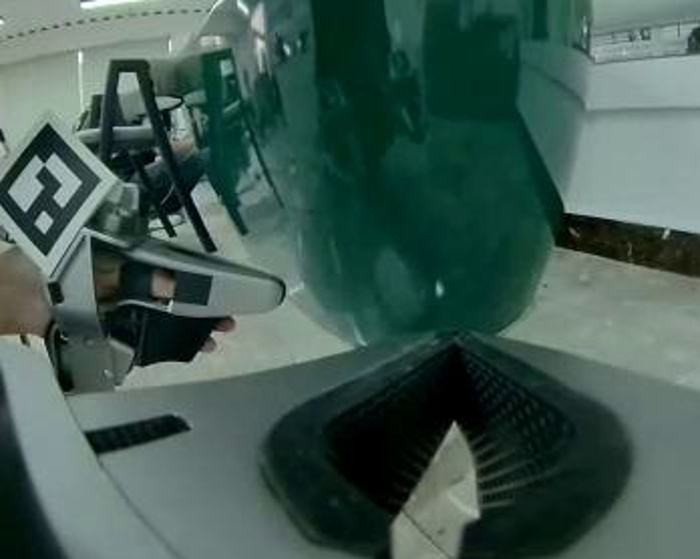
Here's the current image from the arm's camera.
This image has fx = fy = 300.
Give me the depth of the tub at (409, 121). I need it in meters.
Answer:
About 0.239 meters
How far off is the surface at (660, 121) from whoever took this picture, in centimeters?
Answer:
About 28.8 centimeters
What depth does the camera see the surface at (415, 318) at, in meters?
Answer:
About 0.390 meters
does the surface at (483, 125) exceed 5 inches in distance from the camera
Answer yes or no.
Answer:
Yes
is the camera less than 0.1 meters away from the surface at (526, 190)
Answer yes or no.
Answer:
No
